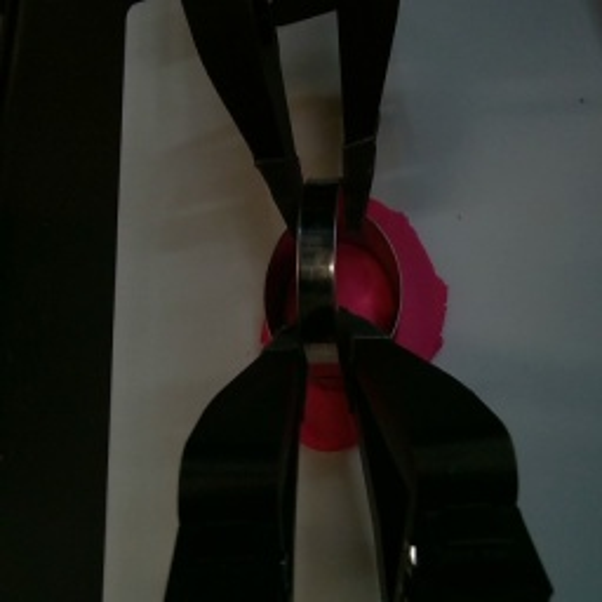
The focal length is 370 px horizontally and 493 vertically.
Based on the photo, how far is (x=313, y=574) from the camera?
154mm

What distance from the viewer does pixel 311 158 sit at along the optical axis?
0.586 ft

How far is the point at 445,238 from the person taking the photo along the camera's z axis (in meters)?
0.165

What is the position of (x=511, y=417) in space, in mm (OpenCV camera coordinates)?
(87, 36, 150)

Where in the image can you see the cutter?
[356, 283]

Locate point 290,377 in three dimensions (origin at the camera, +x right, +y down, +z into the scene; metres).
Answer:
(-0.003, 0.016, 0.102)

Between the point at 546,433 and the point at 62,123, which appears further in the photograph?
the point at 62,123

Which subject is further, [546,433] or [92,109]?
[92,109]

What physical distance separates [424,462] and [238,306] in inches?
4.68

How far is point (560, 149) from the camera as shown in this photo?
0.164 m

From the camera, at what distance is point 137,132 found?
0.636 feet

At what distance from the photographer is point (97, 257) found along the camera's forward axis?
189mm

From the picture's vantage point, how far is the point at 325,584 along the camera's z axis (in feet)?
0.501

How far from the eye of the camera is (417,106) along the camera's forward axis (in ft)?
0.573

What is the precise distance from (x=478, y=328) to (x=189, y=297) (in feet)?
0.435

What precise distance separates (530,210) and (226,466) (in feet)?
0.514

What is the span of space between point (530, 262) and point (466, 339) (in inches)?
1.51

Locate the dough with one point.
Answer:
(405, 255)
